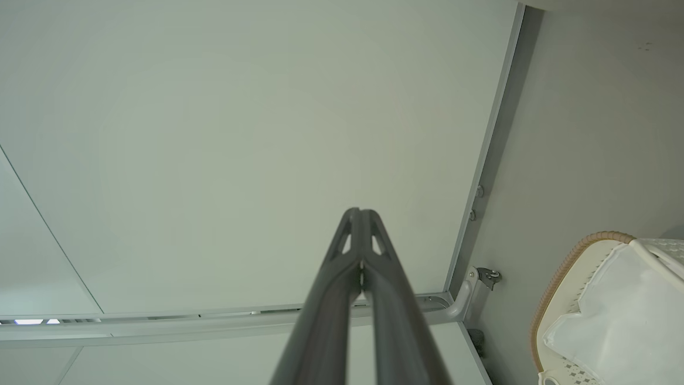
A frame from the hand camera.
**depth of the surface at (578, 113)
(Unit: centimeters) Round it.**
53 cm

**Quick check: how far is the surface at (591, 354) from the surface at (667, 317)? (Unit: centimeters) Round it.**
14 cm

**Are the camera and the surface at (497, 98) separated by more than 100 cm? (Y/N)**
N

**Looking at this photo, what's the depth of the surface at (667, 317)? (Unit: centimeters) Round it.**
34 cm

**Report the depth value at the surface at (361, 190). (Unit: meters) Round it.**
0.78 m

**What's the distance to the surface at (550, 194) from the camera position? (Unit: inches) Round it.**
24 in

